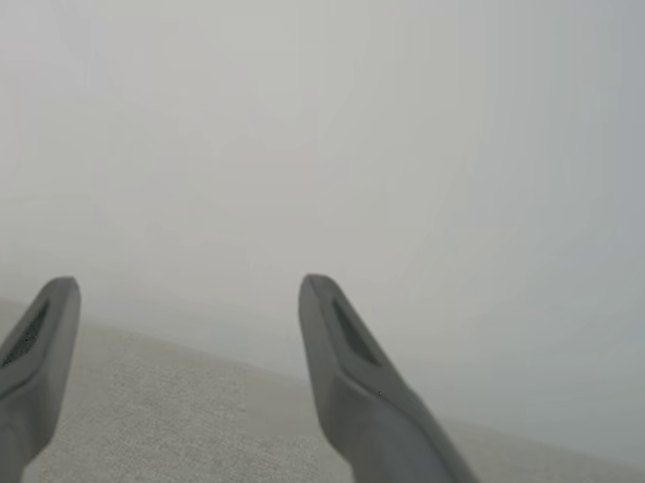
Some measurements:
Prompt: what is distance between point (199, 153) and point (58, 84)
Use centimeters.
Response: 16.4 centimeters

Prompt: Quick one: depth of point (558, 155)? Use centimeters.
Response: 42.8 centimeters

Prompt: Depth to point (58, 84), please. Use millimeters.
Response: 484 millimeters

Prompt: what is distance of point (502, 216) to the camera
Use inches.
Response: 17.8 inches

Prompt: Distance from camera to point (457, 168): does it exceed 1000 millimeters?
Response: No

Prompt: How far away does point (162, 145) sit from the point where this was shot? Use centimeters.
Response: 48.7 centimeters

